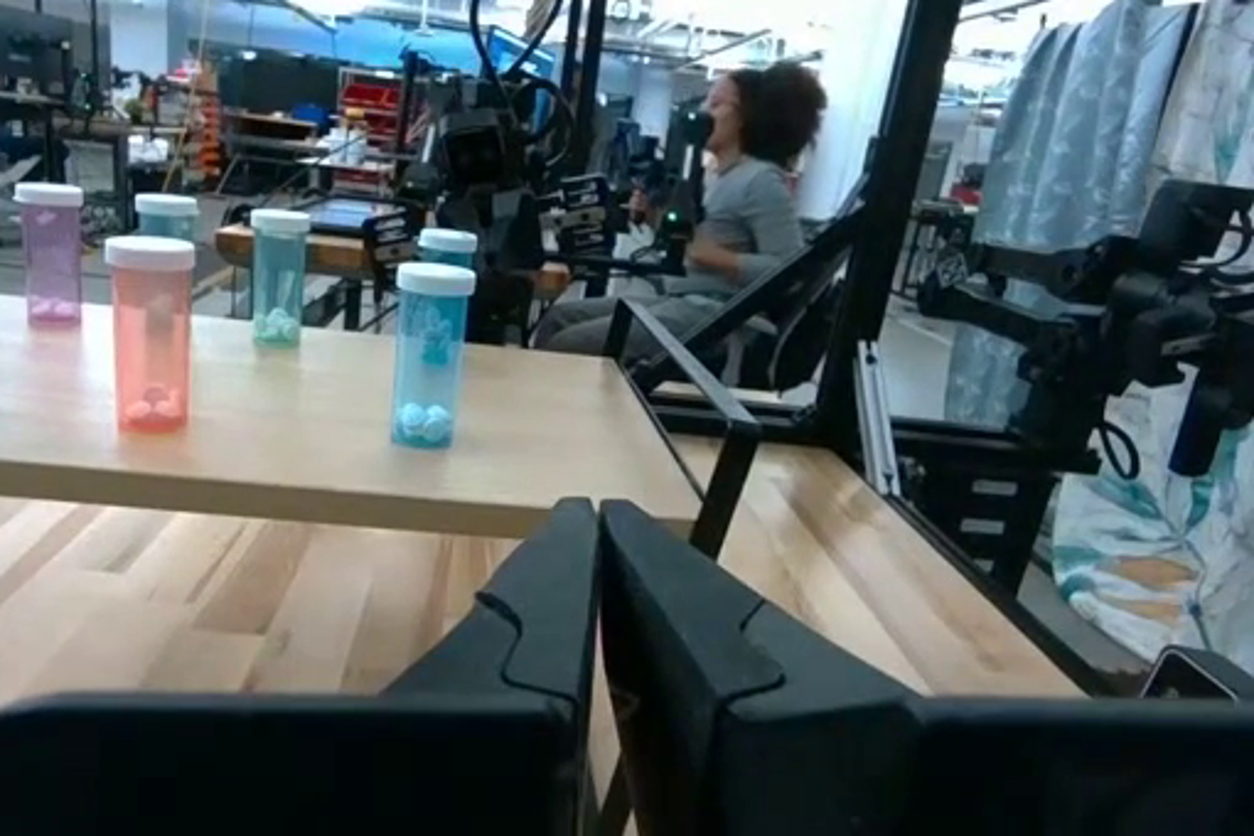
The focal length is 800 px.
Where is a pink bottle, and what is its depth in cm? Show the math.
Pixel: (151, 261)
Edge pixels: (148, 237), (148, 431)
Apparent size = 431 - 237 = 194 px
Physical size ≈ 6.4 cm
Depth = focal length * physical size / apparent size = 800 * 6.4 / 194 = 26.4 cm
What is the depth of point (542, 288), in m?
0.64
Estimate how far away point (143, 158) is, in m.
5.07
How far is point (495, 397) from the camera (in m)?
0.34
